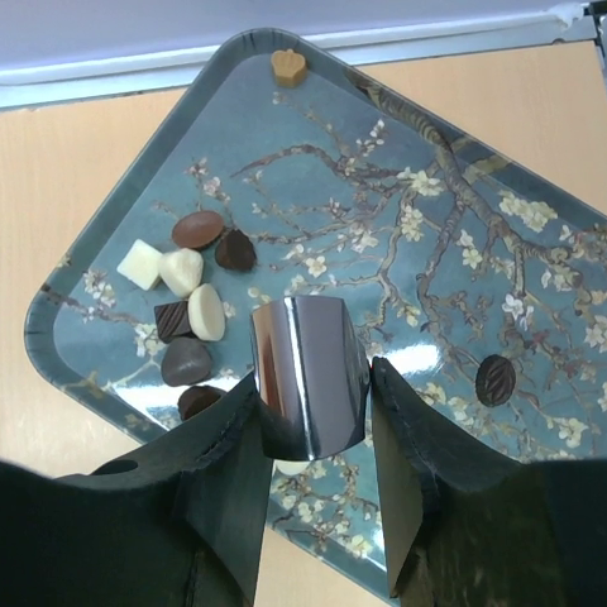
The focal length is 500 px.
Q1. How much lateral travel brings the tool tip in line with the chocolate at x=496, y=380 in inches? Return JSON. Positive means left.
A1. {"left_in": -4.3}

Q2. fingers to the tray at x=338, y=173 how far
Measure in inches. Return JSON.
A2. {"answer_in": 10.1}

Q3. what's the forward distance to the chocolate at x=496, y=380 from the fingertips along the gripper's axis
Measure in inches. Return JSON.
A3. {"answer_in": 3.9}

